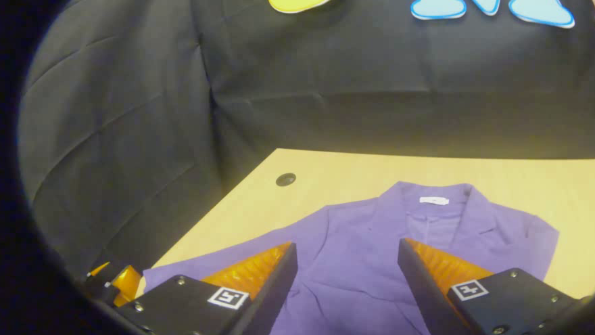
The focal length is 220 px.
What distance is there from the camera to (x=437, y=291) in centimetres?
7.3

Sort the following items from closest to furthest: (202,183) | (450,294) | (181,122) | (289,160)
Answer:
(450,294) < (289,160) < (181,122) < (202,183)

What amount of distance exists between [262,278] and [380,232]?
279 mm

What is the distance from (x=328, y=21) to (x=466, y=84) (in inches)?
13.74

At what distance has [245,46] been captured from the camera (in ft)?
1.916

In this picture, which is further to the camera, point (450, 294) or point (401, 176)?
point (401, 176)

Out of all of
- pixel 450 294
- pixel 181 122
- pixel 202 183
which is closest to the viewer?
pixel 450 294

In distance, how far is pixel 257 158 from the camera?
3.026 feet

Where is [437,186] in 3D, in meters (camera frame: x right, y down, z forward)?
(0.271, 0.050, 0.364)

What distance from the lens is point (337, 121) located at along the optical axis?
55.8 centimetres

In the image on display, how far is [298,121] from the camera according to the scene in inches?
25.31

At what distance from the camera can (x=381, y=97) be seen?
17.32 inches

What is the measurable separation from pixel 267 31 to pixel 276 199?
1.692 ft

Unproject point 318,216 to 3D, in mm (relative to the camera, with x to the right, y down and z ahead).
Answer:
(38, 106, 405)

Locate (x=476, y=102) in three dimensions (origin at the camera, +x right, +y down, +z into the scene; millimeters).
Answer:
(352, -142, 306)

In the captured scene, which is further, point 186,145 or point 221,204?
point 186,145

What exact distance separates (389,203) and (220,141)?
0.843m

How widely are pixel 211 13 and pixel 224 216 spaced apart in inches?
30.65

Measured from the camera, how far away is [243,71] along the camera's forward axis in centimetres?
65.6

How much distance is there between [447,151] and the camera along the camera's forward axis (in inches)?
16.40

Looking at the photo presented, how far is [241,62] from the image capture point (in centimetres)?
63.6

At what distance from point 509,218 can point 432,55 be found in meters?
0.375

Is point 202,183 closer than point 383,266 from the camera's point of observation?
No
